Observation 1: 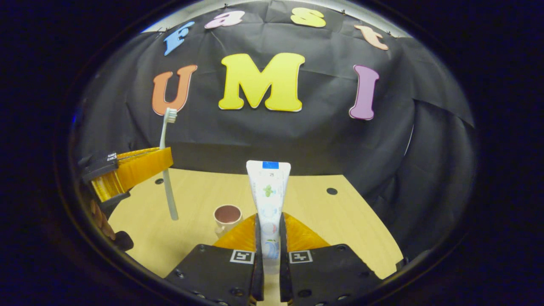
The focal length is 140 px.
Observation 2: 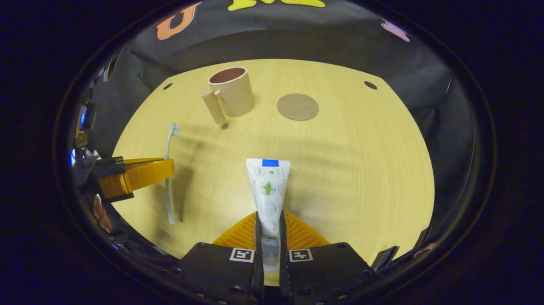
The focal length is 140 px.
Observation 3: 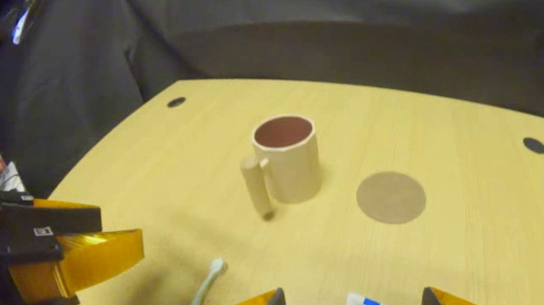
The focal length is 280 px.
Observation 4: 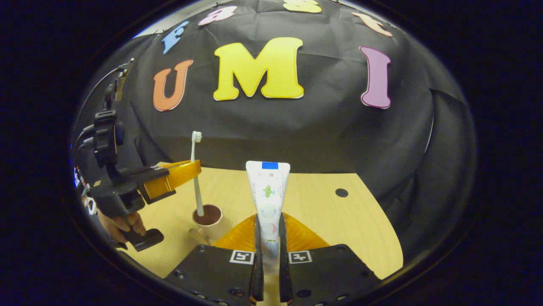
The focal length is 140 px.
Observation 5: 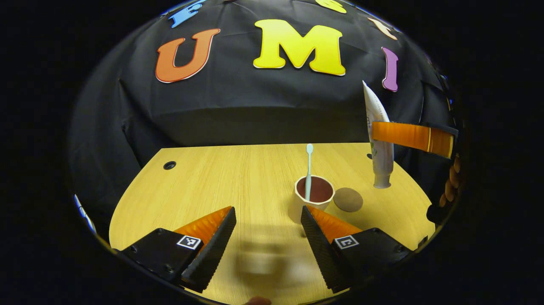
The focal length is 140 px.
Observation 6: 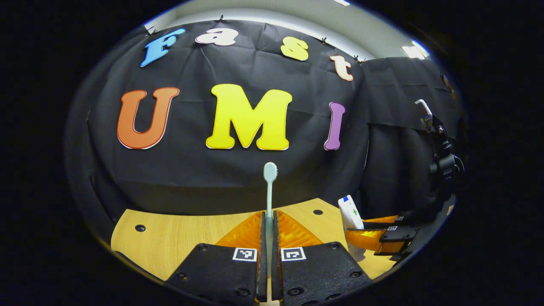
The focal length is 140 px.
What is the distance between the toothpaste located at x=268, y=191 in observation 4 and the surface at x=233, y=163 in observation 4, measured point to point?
46.7cm
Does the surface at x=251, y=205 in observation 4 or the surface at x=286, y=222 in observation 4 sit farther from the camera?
the surface at x=251, y=205 in observation 4
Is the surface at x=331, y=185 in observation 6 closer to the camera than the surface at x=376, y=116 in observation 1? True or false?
false
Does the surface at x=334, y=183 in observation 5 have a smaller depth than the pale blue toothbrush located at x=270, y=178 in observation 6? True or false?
false
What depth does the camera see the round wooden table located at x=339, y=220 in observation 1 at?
39.0cm
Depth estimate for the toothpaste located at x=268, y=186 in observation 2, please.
13.3cm
